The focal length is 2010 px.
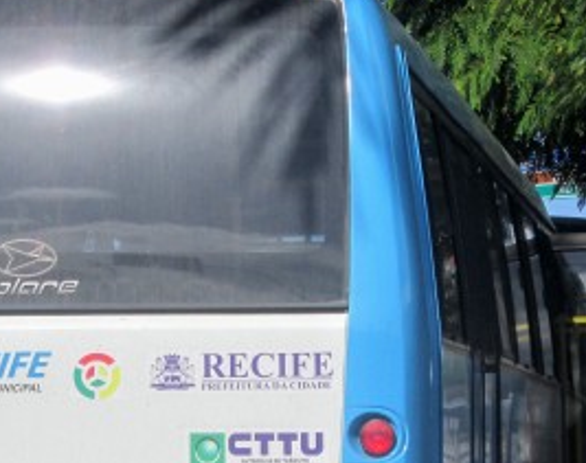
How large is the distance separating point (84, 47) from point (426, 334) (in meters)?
1.43

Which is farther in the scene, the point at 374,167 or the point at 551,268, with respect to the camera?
the point at 551,268

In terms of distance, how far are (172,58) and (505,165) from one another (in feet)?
9.68

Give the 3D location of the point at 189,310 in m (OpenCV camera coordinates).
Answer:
(-0.31, 0.24, 6.00)

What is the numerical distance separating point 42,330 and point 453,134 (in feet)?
6.78

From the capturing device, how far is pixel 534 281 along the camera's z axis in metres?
9.74

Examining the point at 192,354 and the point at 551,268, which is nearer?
the point at 192,354

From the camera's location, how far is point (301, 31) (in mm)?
6315

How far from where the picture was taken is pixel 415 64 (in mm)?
6813

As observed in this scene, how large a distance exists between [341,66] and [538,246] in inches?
163

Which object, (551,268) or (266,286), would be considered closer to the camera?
(266,286)

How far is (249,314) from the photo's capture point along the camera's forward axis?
5.98 meters

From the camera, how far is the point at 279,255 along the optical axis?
6058 millimetres

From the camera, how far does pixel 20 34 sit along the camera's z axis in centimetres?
637

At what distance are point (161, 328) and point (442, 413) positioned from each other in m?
0.90

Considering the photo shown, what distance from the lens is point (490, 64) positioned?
10.1 metres

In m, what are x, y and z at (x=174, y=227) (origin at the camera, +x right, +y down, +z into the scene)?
(-0.36, -0.01, 6.15)

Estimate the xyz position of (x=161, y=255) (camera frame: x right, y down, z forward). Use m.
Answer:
(-0.40, 0.07, 6.10)

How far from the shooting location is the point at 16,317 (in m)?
6.06

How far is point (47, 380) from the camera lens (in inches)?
237

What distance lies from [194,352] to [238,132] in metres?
0.74
